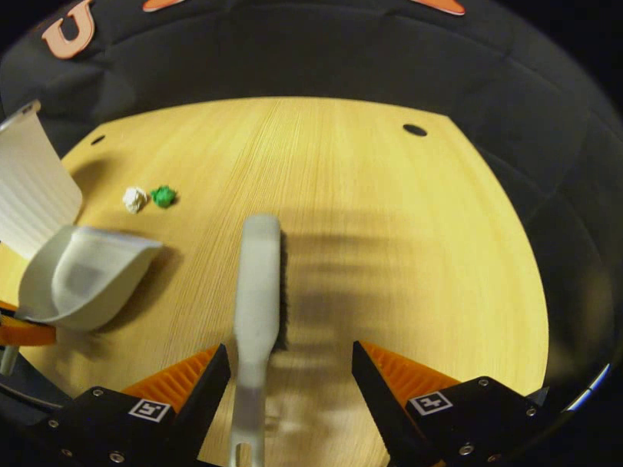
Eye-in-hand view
[INFO] the spot at (223, 296) ↔ the spot at (455, 341) distance (cm): 23.6
[INFO] depth of the spot at (169, 329) (cm): 19.2
[INFO] the spot at (150, 86)-the spot at (425, 264) closer to camera: spot at (425, 264)
[INFO] sensor-to-spot at (244, 374) distance (cm): 13.3
